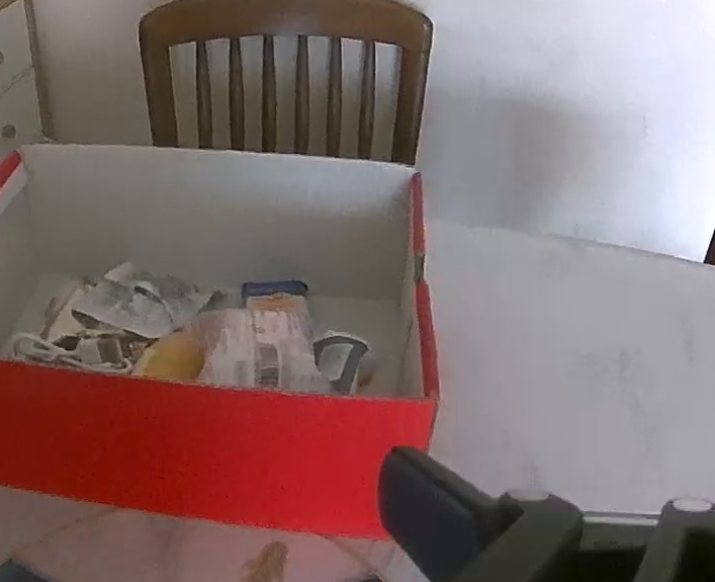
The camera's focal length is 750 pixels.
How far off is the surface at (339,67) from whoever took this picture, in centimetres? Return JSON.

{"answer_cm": 117.5}

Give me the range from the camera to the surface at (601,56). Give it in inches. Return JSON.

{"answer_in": 45.9}

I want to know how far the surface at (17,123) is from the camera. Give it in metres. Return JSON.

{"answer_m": 1.168}

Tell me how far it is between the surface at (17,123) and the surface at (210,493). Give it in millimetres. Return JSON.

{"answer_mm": 1025}

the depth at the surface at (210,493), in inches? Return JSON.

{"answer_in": 14.3}

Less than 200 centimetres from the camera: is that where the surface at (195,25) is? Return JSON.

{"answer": true}

